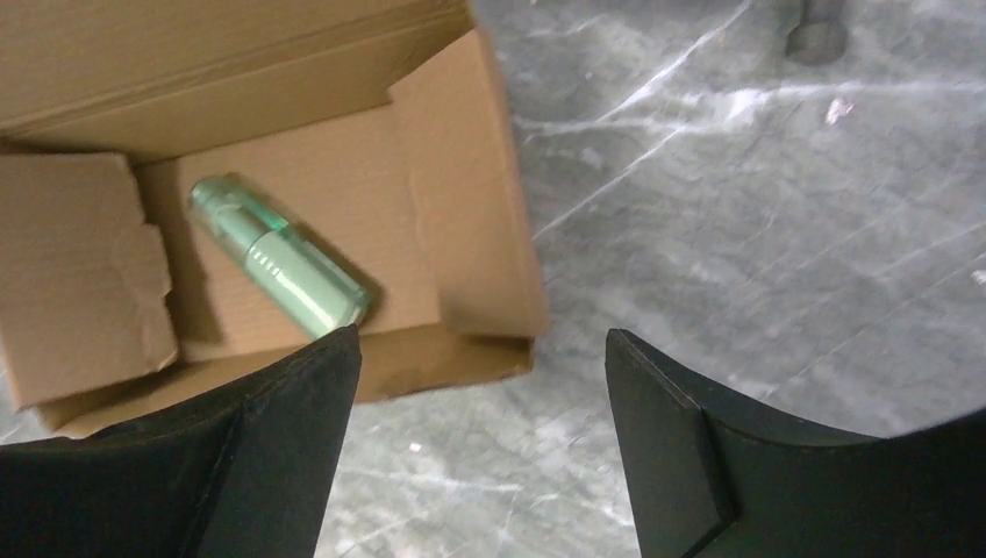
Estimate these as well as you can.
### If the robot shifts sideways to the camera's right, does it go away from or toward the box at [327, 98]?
away from

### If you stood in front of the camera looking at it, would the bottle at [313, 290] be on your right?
yes

